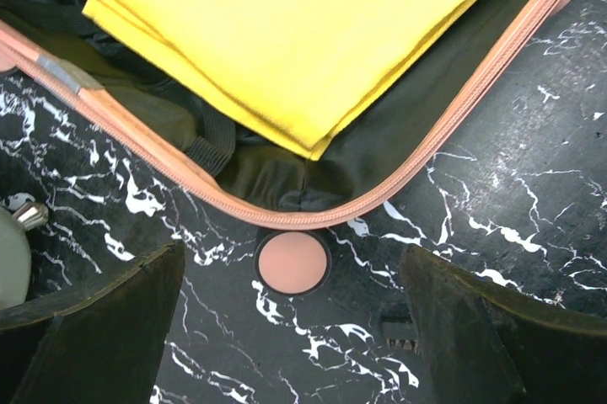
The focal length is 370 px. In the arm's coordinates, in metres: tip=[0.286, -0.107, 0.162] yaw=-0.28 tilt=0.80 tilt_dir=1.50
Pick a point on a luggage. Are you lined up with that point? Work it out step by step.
Luggage: at (29, 37)
Going straight down, the gripper lands at: (305, 235)
Offset right in the picture ~ -0.178 m
Offset up in the picture ~ 0.114 m
Picture right, in the arm's axes = (cos(yaw), sin(yaw)) = (cos(-0.28), sin(-0.28)) = (0.961, -0.276)
Picture up, in the arm's axes = (-sin(yaw), cos(yaw)) = (0.276, 0.961)
Move = offset right * picture right + offset up * picture up = -0.178 * (0.961, -0.276) + 0.114 * (0.276, 0.961) = (-0.140, 0.159) m
Target = tip + move = (0.286, -0.107) + (-0.140, 0.159) = (0.146, 0.052) m
Distance to move = sqrt((-0.140)**2 + 0.159**2) = 0.212 m
Lined up (within 0.02 m)? 0.212 >= 0.02, so no
